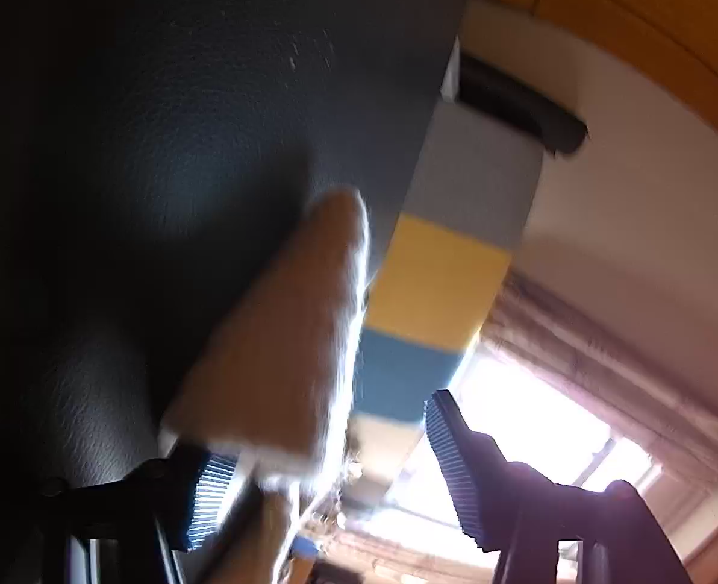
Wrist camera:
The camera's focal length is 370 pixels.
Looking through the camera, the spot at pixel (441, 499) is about 1.93 m away.
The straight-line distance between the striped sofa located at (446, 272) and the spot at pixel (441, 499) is 1.51 m.
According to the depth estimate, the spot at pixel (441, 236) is 1.14 m from the camera.
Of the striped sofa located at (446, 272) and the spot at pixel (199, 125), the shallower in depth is the spot at pixel (199, 125).
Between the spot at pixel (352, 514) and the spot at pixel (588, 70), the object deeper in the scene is the spot at pixel (352, 514).
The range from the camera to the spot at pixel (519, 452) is 1.71 m.
